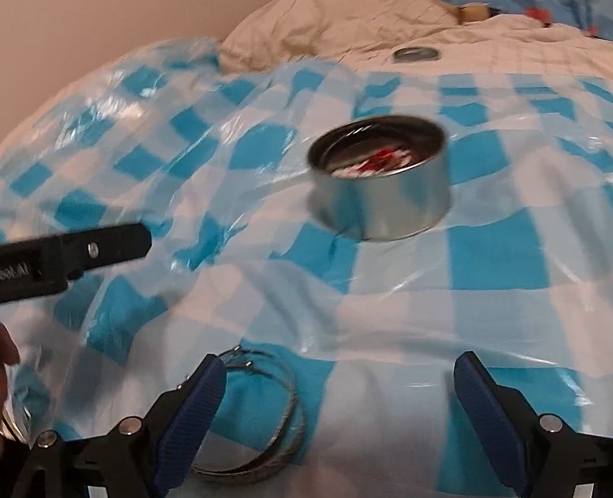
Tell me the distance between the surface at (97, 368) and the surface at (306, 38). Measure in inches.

Around 32.5 inches.

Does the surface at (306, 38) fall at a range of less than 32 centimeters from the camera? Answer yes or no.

No.

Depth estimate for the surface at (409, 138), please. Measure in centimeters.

Around 23.8 centimeters.

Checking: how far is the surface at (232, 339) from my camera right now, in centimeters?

Around 17.2 centimeters.

